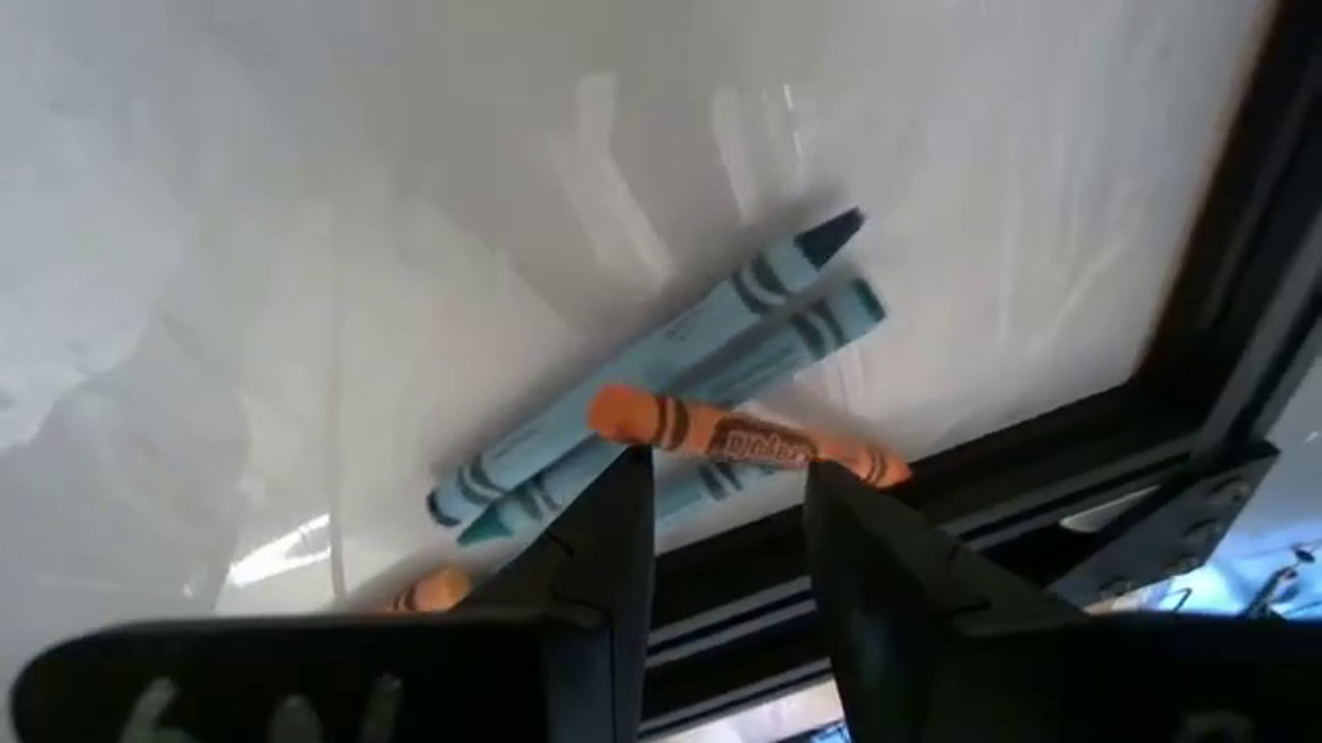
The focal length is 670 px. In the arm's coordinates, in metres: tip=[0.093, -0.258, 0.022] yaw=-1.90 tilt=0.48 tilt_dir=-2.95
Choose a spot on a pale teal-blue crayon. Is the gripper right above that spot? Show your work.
Pale teal-blue crayon: pixel (664, 353)
Going straight down, the gripper lands at: (704, 426)
Offset right in the image ≈ -0.005 m
Offset up in the image ≈ 0.013 m
Image right, in the arm's axes = (cos(yaw), sin(yaw)) = (cos(-1.90), sin(-1.90)) = (-0.323, -0.946)
Image up, in the arm's axes = (-sin(yaw), cos(yaw)) = (0.946, -0.323)
Move = offset right · image right + offset up · image up = -0.005 · (-0.323, -0.946) + 0.013 · (0.946, -0.323) = (0.014, 0.001) m
Target = tip + move = (0.093, -0.258) + (0.014, 0.001) = (0.107, -0.257) m
Length of the move = √(0.014² + 0.001²) = 0.014 m
Lined up (within 0.02 m)? 0.014 < 0.02, so yes
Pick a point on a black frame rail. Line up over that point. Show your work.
Black frame rail: pixel (1159, 440)
Going straight down, the gripper lands at: (704, 426)
Offset right in the image ≈ 0.111 m
Offset up in the image ≈ -0.031 m
Image right, in the arm's axes = (cos(yaw), sin(yaw)) = (cos(-1.90), sin(-1.90)) = (-0.323, -0.946)
Image up, in the arm's axes = (-sin(yaw), cos(yaw)) = (0.946, -0.323)
Move = offset right · image right + offset up · image up = 0.111 · (-0.323, -0.946) + (-0.031) · (0.946, -0.323) = (-0.065, -0.095) m
Target = tip + move = (0.093, -0.258) + (-0.065, -0.095) = (0.028, -0.353) m
Length of the move = √((-0.065)² + (-0.095)²) = 0.115 m
Lined up before the move (within 0.02 m)? 0.115 ≥ 0.02, so no
